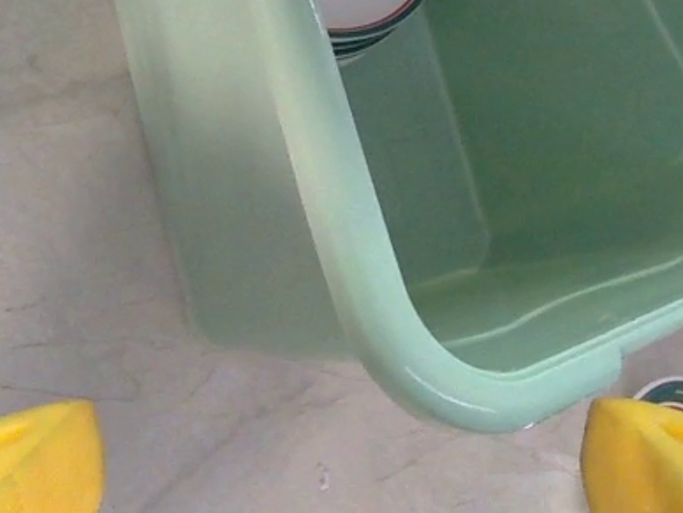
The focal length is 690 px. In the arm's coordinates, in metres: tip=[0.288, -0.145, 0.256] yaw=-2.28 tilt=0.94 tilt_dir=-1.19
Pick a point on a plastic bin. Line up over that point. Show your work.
Plastic bin: pixel (580, 156)
Where the gripper would land: (30, 428)
Gap right in the image ≈ 0.248 m
Gap up in the image ≈ 0.136 m
Image right, in the arm's axes = (cos(yaw), sin(yaw)) = (cos(-2.28), sin(-2.28)) = (-0.651, -0.759)
Image up, in the arm's axes = (-sin(yaw), cos(yaw)) = (0.759, -0.651)
Move = gap right * image right + gap up * image up = 0.248 * (-0.651, -0.759) + 0.136 * (0.759, -0.651) = (-0.058, -0.277) m
Target = tip + move = (0.288, -0.145) + (-0.058, -0.277) = (0.230, -0.422) m
Length of the move = sqrt((-0.058)^2 + (-0.277)^2) = 0.283 m
Lined up before the move (within 0.02 m)? 0.283 >= 0.02, so no
